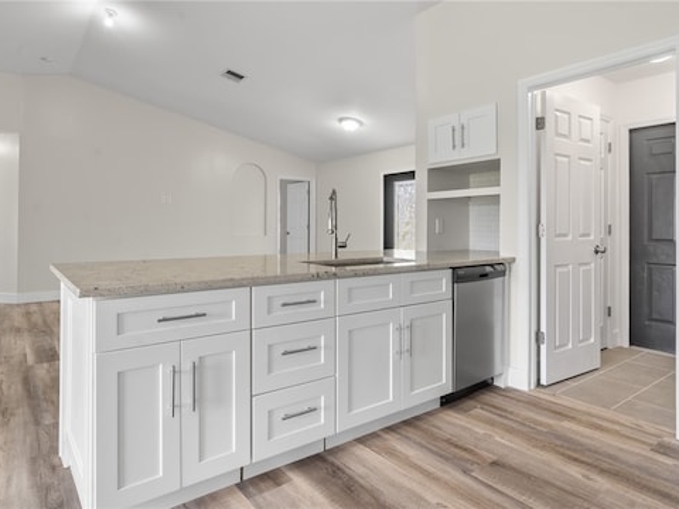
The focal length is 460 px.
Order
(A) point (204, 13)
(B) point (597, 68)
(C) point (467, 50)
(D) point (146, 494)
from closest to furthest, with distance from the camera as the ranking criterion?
(D) point (146, 494) → (B) point (597, 68) → (C) point (467, 50) → (A) point (204, 13)

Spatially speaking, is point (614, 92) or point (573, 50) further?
point (614, 92)

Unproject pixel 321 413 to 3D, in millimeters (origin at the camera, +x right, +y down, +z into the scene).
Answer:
(-84, 712, 2057)

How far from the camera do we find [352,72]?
4715mm

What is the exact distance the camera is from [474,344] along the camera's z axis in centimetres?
290

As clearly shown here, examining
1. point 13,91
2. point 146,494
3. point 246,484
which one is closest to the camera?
point 146,494

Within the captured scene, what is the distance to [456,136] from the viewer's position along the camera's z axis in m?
3.38

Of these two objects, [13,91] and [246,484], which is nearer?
[246,484]

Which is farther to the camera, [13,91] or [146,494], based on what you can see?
[13,91]

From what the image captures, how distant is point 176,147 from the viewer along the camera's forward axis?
267 inches

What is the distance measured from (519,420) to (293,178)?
612 cm

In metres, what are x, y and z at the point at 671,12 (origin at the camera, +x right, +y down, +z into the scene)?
(1.61, -1.19, 2.41)

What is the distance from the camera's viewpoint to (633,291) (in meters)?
4.37

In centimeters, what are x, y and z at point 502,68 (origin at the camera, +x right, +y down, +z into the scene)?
(107, -123, 315)

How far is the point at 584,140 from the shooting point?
3502 mm

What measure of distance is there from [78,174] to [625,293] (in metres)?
6.48

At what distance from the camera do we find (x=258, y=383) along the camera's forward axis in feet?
5.97

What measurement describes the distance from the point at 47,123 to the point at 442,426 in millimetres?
6101

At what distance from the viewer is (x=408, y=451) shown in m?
2.19

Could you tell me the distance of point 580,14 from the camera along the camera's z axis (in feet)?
9.02

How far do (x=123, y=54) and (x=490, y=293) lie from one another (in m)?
4.75

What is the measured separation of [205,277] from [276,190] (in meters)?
6.23

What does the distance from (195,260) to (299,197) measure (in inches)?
245
